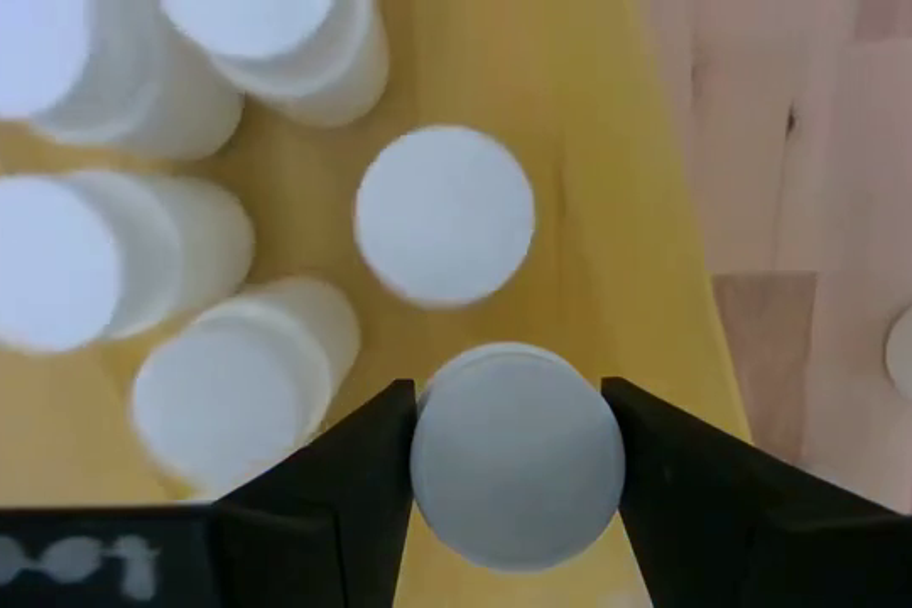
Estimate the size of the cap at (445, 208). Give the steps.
True size: about 3.5 cm
Edge pixels: (445, 127), (445, 306)
Size in pixels = 306 - 127 = 179 px
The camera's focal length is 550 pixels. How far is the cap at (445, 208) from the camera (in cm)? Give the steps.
Depth = focal length * true size / size in pixels = 550 * 3.5 / 179 = 10.8 cm
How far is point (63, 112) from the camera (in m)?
0.106
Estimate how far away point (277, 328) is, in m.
0.123
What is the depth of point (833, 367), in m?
0.195
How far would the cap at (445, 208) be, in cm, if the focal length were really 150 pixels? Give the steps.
Depth = focal length * true size / size in pixels = 150 * 3.5 / 179 = 2.9 cm
